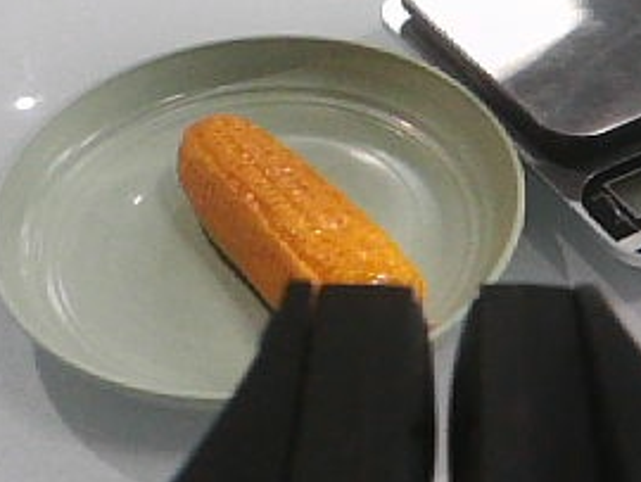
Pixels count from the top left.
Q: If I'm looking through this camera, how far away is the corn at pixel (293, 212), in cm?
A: 40.7
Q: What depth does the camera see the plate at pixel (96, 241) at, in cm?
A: 45.2
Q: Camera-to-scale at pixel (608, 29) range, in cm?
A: 48.9
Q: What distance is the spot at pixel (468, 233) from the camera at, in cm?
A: 44.0
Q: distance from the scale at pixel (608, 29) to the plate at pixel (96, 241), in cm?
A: 22.9
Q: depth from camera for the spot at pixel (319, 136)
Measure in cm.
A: 49.3
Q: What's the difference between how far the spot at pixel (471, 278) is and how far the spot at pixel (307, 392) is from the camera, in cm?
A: 32.4
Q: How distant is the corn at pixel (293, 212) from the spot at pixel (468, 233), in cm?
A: 7.4
